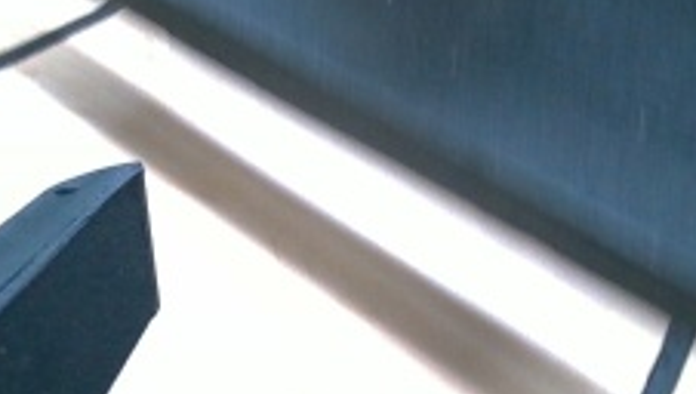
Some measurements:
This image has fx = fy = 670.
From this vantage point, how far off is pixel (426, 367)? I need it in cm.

33.5 centimetres

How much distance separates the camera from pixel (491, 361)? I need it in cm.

34.1 centimetres

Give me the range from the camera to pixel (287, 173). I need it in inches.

16.4 inches

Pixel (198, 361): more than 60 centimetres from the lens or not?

No

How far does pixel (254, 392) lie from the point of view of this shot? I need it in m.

0.323 metres

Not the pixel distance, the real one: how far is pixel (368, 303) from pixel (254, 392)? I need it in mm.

74 millimetres

